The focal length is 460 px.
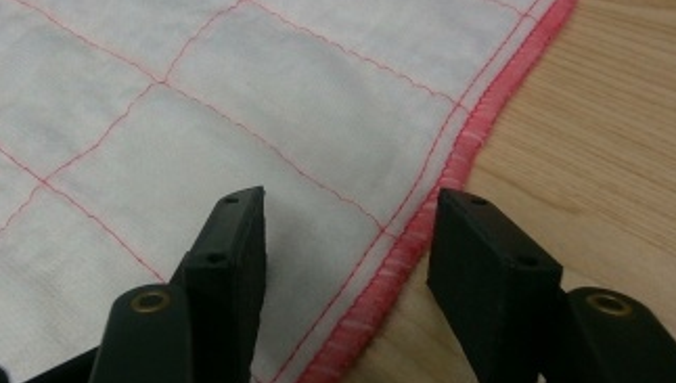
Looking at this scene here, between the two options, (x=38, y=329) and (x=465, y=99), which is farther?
(x=465, y=99)

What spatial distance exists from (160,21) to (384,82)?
3.19 inches

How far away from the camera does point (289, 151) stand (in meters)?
0.129

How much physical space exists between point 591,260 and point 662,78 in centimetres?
6.9

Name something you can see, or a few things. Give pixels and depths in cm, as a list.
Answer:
- red hem (417, 239): 11.6 cm

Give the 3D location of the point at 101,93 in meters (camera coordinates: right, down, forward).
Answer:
(-0.075, -0.031, 0.139)

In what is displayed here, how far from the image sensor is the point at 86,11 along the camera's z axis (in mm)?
158

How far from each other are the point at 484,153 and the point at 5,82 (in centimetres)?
15.2

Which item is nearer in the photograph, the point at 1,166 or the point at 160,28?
the point at 1,166

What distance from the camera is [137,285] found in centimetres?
10.8

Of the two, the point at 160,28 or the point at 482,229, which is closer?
the point at 482,229

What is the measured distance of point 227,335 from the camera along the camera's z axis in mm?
70

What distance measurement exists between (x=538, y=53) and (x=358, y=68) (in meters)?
0.057

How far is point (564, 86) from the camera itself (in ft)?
0.467

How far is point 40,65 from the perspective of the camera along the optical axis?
145 millimetres

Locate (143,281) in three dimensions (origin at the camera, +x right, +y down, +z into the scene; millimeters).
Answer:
(-48, 22, 109)

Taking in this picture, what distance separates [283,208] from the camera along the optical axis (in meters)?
0.120

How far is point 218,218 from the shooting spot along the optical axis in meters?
0.082
